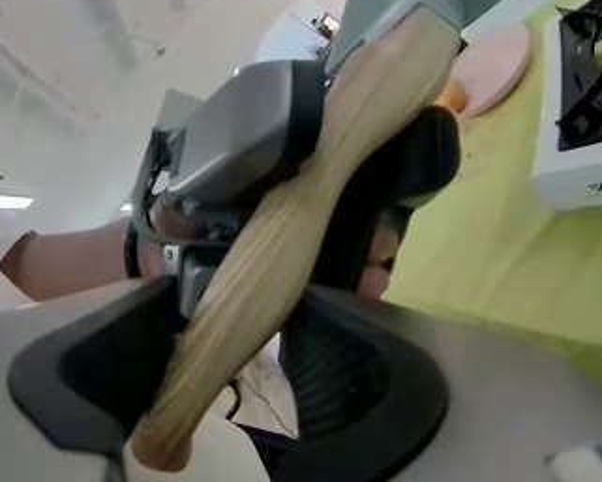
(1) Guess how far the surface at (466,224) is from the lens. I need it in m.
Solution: About 0.409 meters
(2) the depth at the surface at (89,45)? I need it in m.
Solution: About 2.302 meters
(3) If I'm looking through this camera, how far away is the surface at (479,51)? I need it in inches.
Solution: About 20.3 inches
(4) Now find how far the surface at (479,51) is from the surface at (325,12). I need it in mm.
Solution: About 6091 millimeters
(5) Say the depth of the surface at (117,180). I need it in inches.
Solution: About 157.5 inches
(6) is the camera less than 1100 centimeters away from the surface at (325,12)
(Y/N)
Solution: Y
